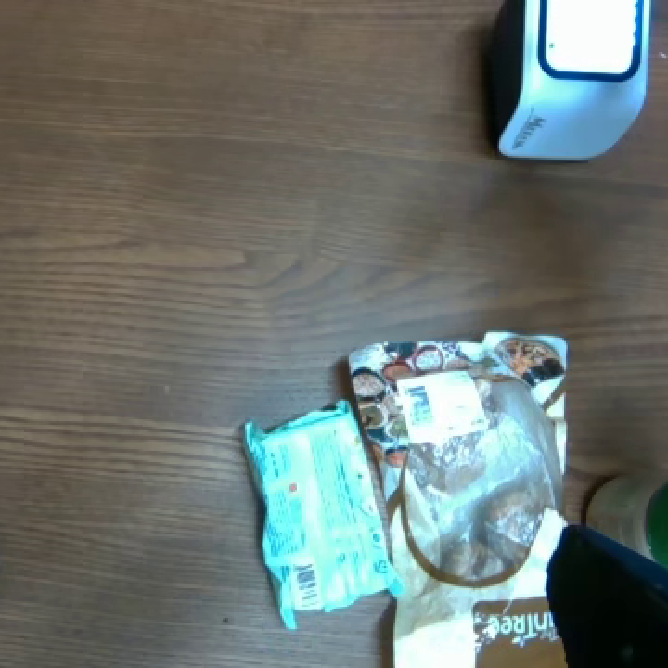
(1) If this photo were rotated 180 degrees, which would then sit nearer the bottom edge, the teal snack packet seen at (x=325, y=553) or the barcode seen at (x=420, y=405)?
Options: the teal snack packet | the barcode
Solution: the barcode
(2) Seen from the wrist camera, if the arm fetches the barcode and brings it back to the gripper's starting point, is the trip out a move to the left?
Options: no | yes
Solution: no
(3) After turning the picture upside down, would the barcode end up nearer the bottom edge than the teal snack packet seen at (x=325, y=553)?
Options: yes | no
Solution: yes
